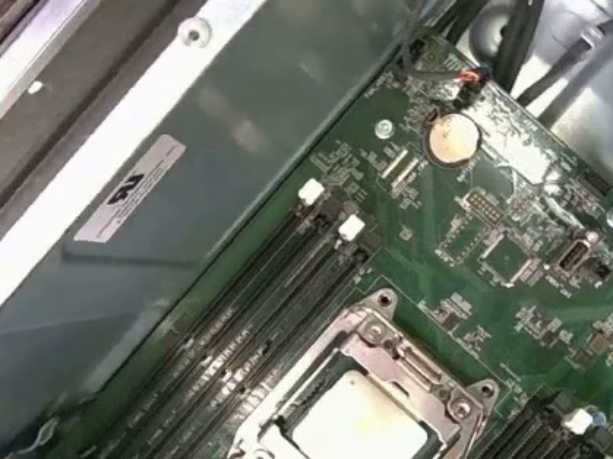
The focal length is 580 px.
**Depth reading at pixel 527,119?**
Around 0.235 meters.

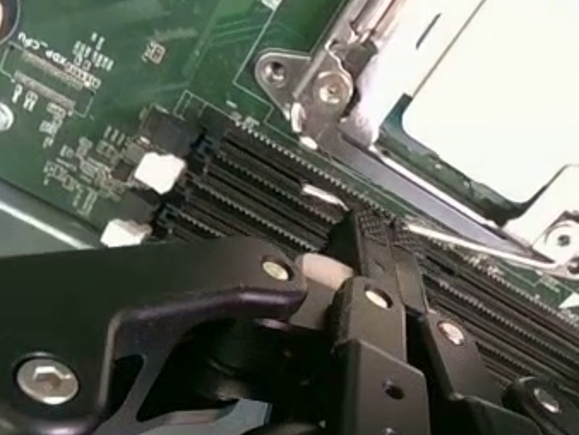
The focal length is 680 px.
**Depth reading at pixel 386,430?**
Around 0.081 meters.

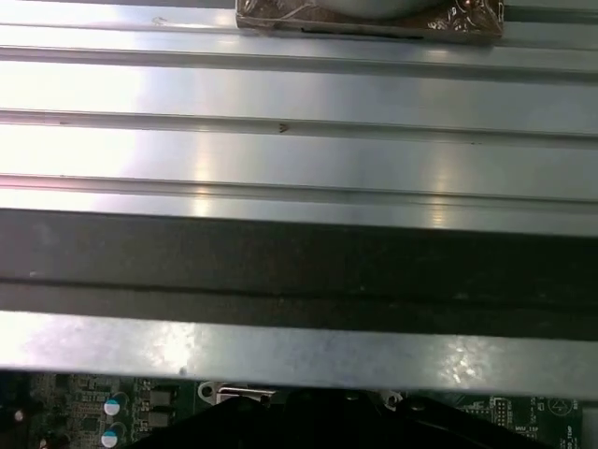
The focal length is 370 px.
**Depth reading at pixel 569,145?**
Around 0.221 meters.

